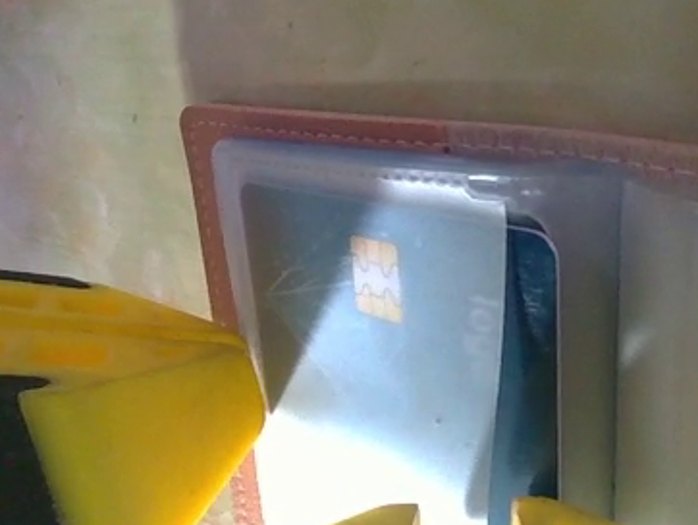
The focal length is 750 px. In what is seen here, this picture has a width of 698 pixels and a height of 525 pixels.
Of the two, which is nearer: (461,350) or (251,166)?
(461,350)

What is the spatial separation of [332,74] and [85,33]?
0.07 m

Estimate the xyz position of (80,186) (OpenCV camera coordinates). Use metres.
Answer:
(-0.060, -0.017, 0.177)

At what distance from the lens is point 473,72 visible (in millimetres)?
92

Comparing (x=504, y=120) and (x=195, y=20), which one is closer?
(x=504, y=120)

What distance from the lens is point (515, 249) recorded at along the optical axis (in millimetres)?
84

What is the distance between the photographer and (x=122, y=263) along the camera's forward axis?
175 millimetres

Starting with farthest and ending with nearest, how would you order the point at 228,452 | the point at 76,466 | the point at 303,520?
1. the point at 303,520
2. the point at 228,452
3. the point at 76,466

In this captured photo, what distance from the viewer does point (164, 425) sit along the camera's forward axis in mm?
109

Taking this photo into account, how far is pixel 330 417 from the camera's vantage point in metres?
0.12

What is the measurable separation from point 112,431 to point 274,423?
0.04 m

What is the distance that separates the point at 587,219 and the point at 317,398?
0.06 m

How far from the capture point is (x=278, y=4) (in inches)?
4.47

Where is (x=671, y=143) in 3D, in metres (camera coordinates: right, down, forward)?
(0.035, -0.013, 0.076)

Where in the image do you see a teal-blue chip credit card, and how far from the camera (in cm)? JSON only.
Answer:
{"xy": [382, 358], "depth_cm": 10.9}

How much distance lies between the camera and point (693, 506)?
8.6 centimetres

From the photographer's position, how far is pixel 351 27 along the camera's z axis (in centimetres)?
10.4

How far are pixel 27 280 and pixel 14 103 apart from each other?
2.49 inches
